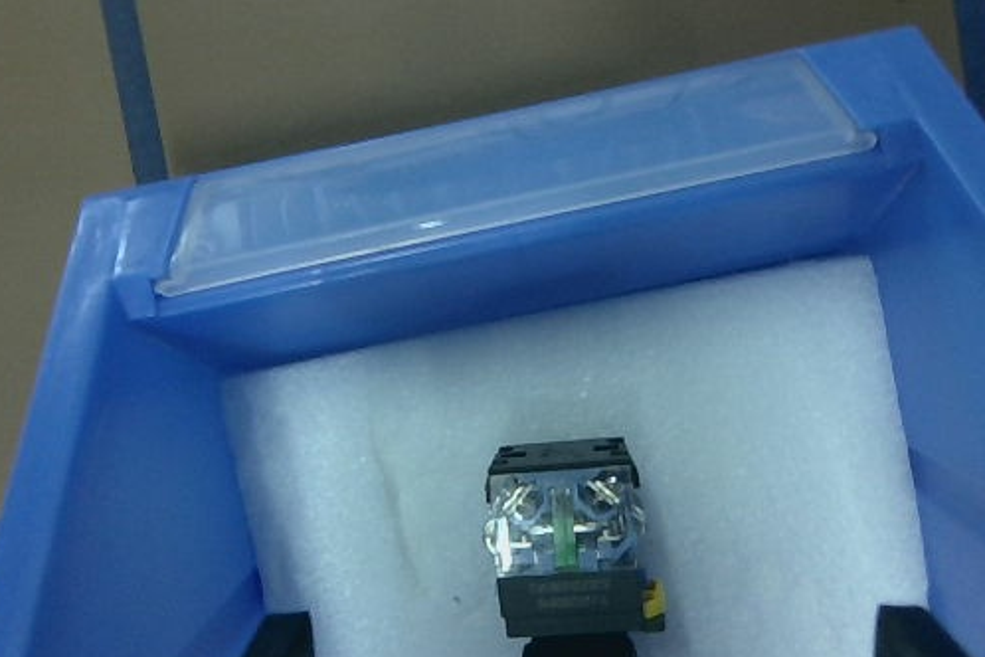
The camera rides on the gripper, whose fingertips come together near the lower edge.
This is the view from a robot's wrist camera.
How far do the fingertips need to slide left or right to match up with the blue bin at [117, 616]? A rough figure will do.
For the blue bin at [117, 616]: 0.09 m to the left.
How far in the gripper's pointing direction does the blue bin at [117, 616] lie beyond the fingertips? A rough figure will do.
0.02 m in the pointing direction.
